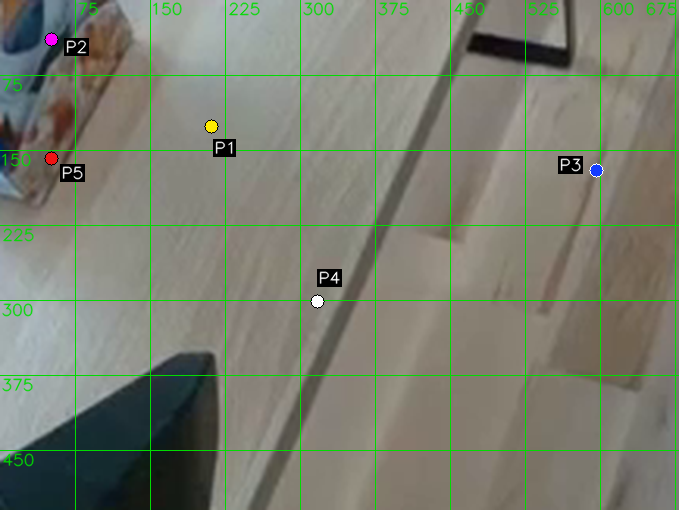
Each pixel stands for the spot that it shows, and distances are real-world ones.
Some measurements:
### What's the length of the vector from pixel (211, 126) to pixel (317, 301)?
about 74 mm

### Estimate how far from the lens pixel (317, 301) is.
about 283 mm

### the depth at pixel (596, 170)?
about 452 mm

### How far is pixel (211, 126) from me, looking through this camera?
about 321 mm

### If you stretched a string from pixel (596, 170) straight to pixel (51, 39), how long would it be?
about 251 mm

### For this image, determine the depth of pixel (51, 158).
about 319 mm

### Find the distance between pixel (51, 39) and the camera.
about 306 mm

